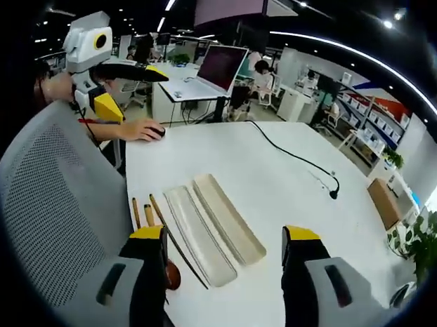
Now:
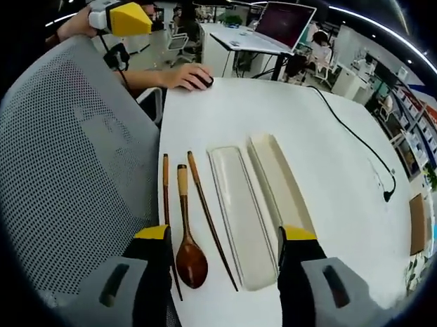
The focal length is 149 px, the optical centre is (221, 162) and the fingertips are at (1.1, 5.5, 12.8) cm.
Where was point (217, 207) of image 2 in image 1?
[178, 234]
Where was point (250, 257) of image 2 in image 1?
[210, 264]
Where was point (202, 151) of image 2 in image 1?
[159, 192]
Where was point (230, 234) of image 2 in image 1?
[192, 251]
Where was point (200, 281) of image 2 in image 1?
[177, 283]
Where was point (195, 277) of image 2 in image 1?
[173, 280]
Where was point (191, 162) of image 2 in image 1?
[153, 202]
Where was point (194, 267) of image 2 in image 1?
[172, 274]
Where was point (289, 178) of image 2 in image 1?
[228, 205]
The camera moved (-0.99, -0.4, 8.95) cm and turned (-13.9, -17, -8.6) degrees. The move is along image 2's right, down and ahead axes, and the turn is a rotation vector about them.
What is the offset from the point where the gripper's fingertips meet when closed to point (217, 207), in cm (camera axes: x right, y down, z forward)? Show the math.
Same point in image 1: (178, 234)
Lens distortion: too large to triangulate
Depth ≈ 21.1 cm
Right of the camera ≈ -0.5 cm
Down from the camera ≈ 6.7 cm
Offset = (right, down, depth) − fingertips = (-0.5, 6.7, 21.1) − (1.1, 5.5, 12.8) = (-1.6, 1.2, 8.3) cm
Is that point where the fingertips would close? no
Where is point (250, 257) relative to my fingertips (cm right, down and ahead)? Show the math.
Same point in image 1: (210, 264)
Lens distortion: too large to triangulate
Depth ≈ 17.3 cm
Right of the camera ≈ 4.0 cm
Down from the camera ≈ 13.2 cm
Offset = (right, down, depth) − fingertips = (4.0, 13.2, 17.3) − (1.1, 5.5, 12.8) = (2.9, 7.7, 4.5) cm
Is that point where the fingertips would close? no
